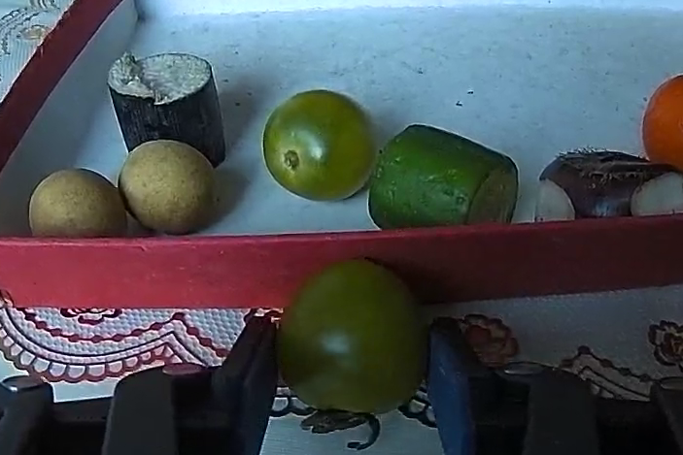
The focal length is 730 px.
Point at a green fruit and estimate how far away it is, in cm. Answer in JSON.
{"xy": [352, 336], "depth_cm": 14.2}
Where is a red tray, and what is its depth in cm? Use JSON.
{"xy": [457, 268], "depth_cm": 17.3}
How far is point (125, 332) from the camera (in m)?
0.181
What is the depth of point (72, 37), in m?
0.264
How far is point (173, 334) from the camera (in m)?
0.181
